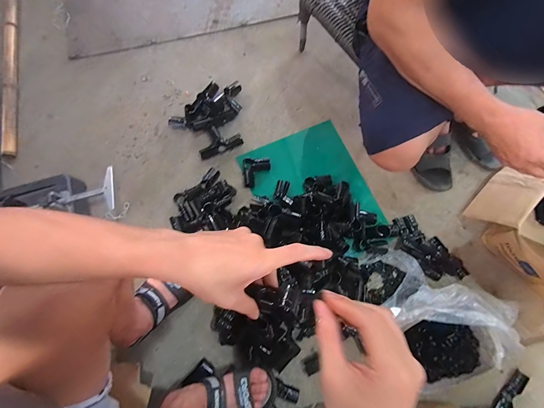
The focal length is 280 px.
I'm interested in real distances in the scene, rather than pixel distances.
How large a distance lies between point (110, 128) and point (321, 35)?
0.723m

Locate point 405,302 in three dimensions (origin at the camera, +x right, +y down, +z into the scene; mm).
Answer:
(321, 236, 686)

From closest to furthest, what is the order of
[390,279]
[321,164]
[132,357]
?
[132,357]
[390,279]
[321,164]

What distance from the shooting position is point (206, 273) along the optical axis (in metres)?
0.284

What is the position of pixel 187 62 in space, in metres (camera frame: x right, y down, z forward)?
(-0.274, -0.460, 0.894)

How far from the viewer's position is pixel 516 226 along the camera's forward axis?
26.72 inches

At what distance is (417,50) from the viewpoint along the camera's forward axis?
0.461 m

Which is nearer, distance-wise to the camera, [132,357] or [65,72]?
[132,357]

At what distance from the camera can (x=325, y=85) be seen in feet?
2.963

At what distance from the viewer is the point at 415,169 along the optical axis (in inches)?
32.83

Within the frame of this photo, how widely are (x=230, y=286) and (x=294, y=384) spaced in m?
0.534

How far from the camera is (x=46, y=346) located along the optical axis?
13.14 inches

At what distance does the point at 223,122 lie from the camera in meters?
0.832

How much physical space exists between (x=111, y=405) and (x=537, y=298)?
101.7 cm

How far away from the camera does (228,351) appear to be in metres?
0.706

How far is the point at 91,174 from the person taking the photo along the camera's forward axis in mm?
794

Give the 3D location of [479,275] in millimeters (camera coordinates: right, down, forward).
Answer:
(563, 192, 771)

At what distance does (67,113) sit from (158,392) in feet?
2.643

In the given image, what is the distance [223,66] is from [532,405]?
1234 mm

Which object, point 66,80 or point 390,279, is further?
point 66,80

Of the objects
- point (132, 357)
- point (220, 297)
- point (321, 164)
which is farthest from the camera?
point (321, 164)

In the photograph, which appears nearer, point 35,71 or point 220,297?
point 220,297

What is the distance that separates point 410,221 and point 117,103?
0.936 meters
